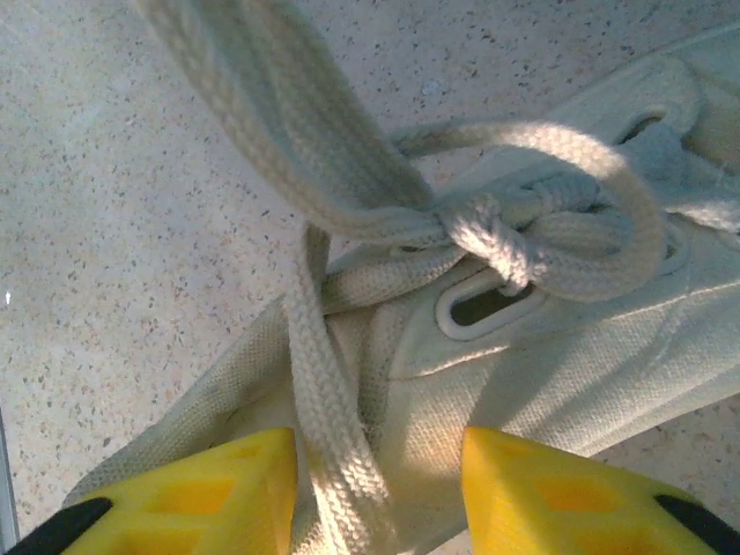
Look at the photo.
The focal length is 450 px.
If the sneaker @ 579,370 were moved across to the opposite side of the gripper, which way would it go in the image, right or left?
1) left
2) right
=> 1)
To group a napkin with the sneaker @ 579,370, which side of the photo, right or left, should it be placed on?
1) right
2) left
=> 1)
